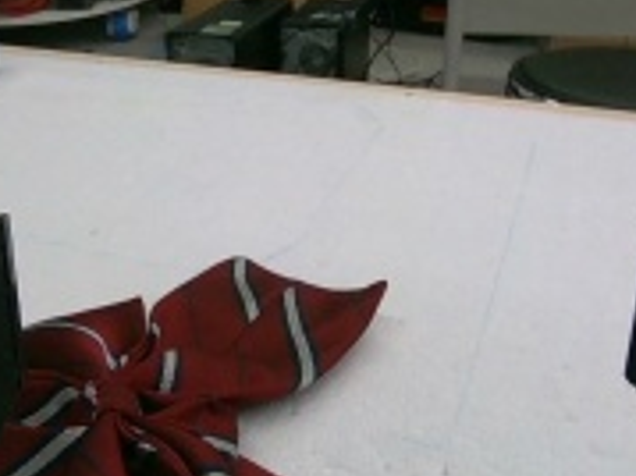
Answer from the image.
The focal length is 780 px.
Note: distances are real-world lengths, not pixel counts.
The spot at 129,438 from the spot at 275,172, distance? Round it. 0.19 m or so.
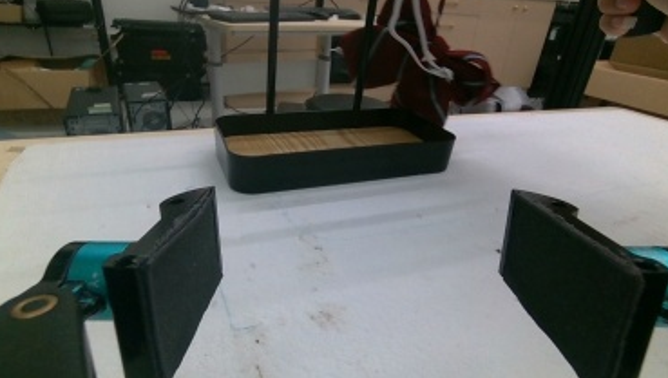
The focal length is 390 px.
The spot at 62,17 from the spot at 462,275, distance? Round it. 2.94 m or so.
